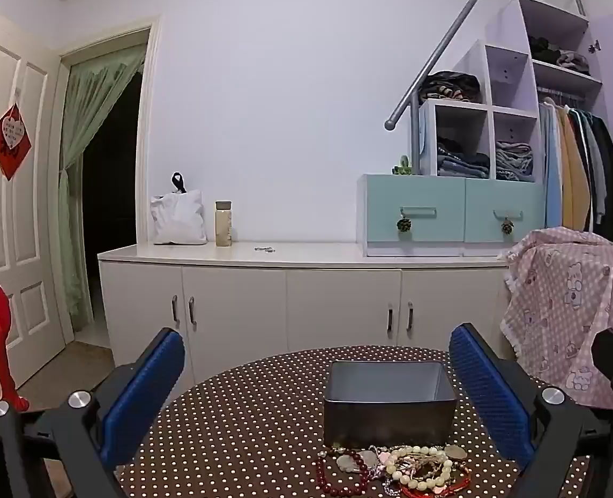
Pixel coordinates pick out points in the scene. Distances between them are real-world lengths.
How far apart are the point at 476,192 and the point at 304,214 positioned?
73.5 centimetres

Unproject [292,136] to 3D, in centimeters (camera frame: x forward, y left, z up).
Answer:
(142.2, 6.3, 50.0)

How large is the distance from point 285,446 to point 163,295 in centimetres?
92.6

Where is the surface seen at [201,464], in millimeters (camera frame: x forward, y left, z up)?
(278, 109, -223)

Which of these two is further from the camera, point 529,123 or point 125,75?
point 125,75

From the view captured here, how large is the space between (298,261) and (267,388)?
0.658 metres

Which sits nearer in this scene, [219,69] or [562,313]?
[562,313]

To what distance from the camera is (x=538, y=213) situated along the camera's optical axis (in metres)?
1.034

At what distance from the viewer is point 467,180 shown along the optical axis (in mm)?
1062

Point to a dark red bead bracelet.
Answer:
[340,477]

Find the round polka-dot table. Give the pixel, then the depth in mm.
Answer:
(237, 493), 242 mm

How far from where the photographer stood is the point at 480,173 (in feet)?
3.515

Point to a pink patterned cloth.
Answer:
(600,299)

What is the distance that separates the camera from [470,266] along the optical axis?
100.8 cm

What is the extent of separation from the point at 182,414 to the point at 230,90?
4.716 ft

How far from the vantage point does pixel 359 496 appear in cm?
24.1

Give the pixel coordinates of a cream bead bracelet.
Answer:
[423, 466]

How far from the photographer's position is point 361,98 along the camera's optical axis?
54.06 inches

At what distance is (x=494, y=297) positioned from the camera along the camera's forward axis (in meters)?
1.013

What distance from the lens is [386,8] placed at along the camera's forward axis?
1.293 metres

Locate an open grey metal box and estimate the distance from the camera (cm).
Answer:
[389, 399], 31.3 cm

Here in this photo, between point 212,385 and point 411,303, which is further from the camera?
point 411,303
